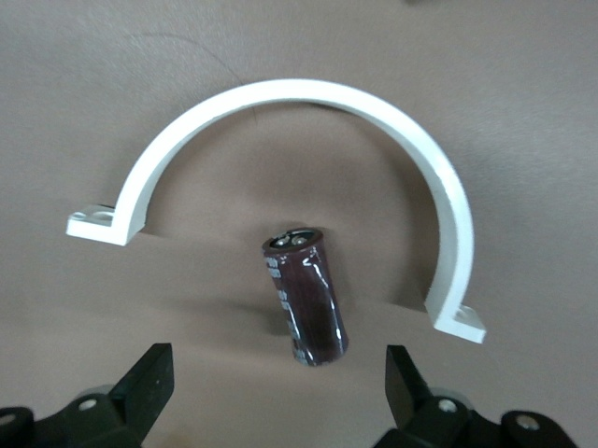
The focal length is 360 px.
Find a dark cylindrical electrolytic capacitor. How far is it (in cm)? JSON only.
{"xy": [295, 254], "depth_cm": 15.9}
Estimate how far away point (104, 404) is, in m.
0.105
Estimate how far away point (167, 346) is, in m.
0.147
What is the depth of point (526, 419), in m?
0.096
